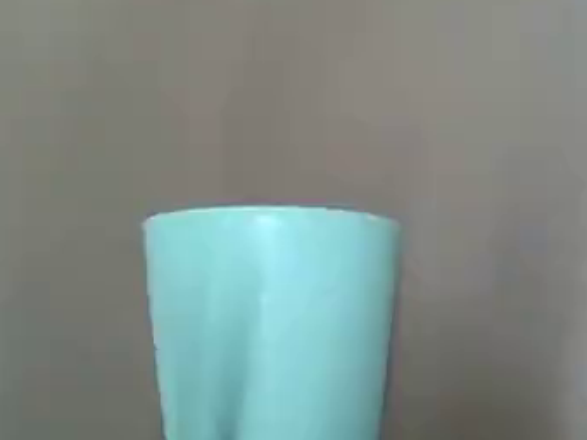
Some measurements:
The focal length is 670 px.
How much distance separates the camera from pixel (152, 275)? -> about 19.0 centimetres
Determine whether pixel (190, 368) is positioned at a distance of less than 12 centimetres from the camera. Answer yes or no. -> no
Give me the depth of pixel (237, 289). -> about 17.2 centimetres
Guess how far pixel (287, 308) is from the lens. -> about 17.0 centimetres
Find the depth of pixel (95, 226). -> about 26.8 centimetres
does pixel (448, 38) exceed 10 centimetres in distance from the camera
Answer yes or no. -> yes
